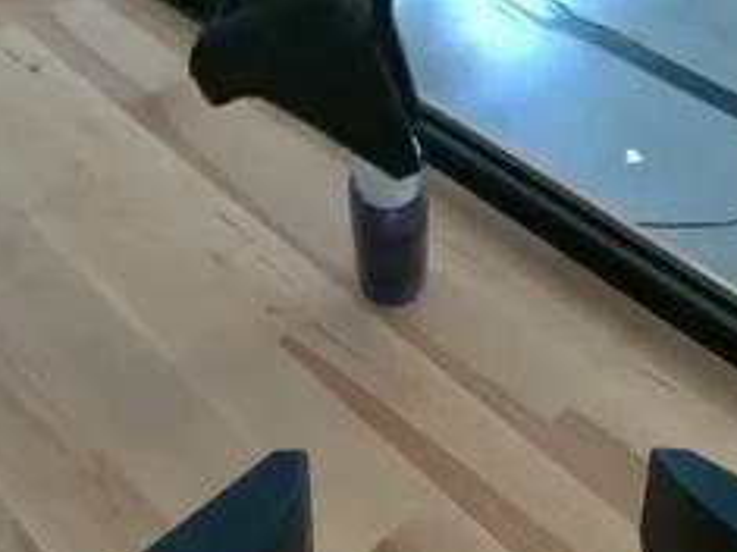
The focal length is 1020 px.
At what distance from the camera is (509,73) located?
2.157m

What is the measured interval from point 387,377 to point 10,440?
0.535ft

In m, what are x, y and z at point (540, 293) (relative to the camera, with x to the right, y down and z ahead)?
(0.083, 0.008, 0.484)

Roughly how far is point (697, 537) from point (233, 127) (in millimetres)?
525

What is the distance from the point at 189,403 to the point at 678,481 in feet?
1.211

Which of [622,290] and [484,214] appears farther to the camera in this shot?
[484,214]

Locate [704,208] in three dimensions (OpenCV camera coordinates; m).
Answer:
(0.608, -0.121, 1.821)

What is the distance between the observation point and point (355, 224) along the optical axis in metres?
0.461

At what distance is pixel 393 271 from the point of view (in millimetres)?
469

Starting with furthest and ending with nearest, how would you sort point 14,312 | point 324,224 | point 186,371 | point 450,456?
point 324,224
point 14,312
point 186,371
point 450,456

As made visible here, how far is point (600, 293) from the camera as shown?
48.2 centimetres

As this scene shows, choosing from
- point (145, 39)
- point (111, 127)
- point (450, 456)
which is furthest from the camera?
point (145, 39)

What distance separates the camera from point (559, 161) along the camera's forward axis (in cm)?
192.6

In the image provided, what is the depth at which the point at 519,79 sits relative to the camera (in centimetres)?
213.6

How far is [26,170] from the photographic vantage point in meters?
0.567

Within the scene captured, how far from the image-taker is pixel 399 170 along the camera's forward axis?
39.7 cm

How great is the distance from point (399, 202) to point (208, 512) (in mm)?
361

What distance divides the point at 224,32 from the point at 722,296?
267 mm

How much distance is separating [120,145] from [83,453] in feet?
0.703

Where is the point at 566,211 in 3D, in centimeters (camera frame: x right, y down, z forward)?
(10.0, -3.2, 50.8)

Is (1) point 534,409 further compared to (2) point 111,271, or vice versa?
(2) point 111,271

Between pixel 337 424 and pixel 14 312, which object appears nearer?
pixel 337 424

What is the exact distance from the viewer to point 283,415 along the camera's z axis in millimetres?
436
